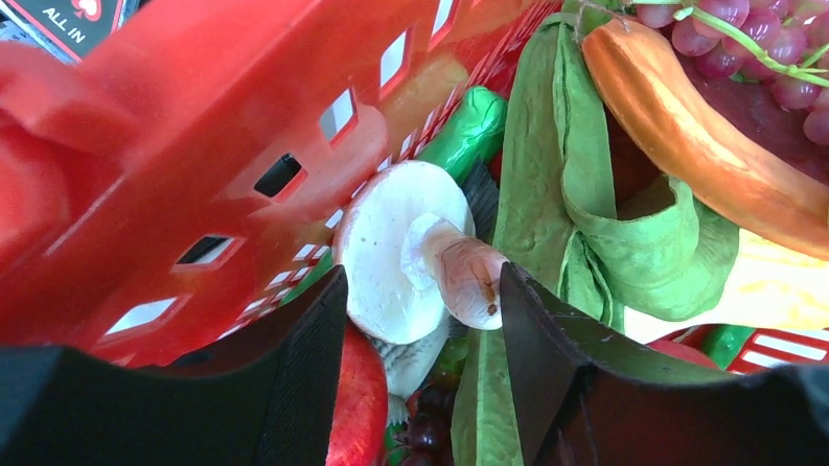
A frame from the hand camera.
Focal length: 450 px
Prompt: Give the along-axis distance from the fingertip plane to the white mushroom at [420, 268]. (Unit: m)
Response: It's 0.029 m.

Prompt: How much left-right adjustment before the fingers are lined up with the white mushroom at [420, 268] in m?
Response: Roughly 0.003 m left for the white mushroom at [420, 268].

